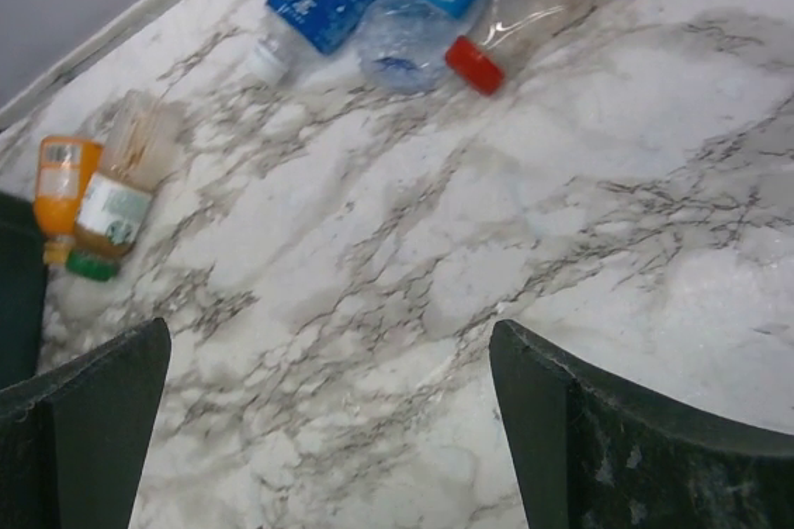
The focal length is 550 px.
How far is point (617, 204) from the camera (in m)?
0.321
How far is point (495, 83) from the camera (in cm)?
35.1
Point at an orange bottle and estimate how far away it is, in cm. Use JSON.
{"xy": [68, 158], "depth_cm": 49.9}
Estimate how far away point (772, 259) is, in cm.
28.0
